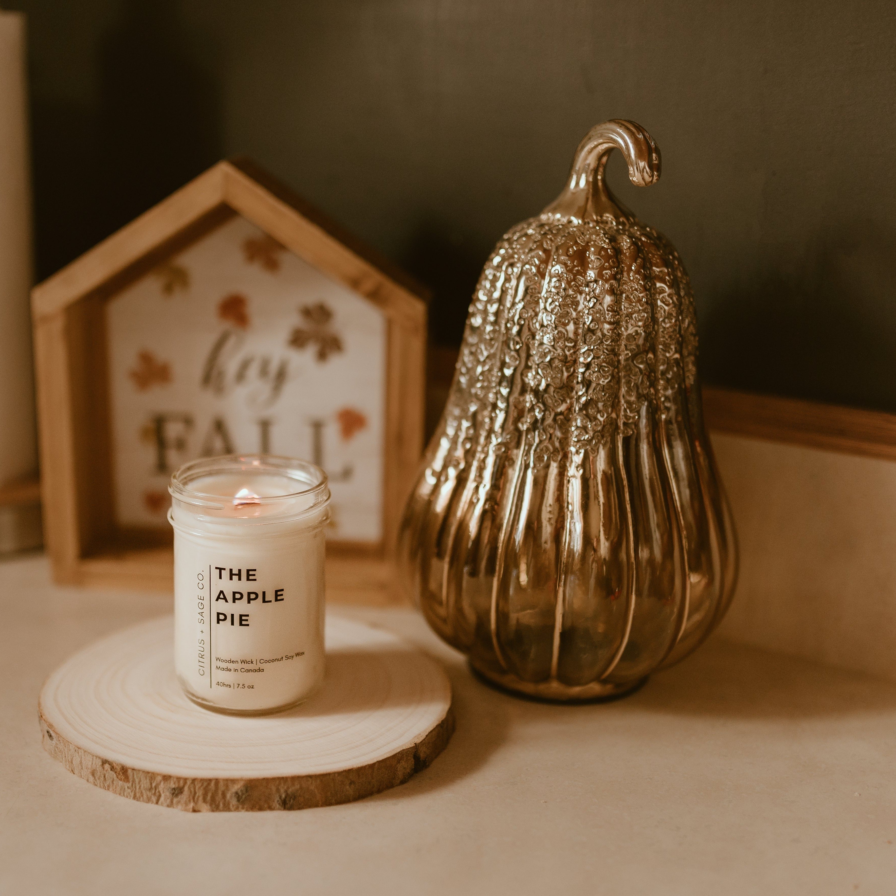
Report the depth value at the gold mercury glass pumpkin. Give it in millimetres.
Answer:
About 635 mm
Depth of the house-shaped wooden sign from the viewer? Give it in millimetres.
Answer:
About 786 mm
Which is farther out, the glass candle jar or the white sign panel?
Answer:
The white sign panel
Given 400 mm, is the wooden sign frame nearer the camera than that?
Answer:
No
